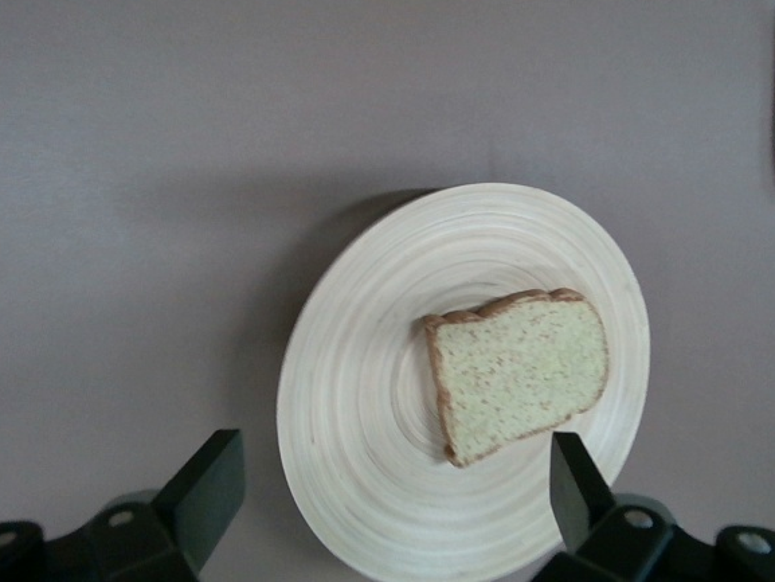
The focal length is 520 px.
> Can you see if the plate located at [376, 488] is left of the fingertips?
Yes
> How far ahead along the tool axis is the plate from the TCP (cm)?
20.1 centimeters
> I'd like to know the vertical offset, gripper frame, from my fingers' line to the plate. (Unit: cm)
Down: 11.7 centimeters
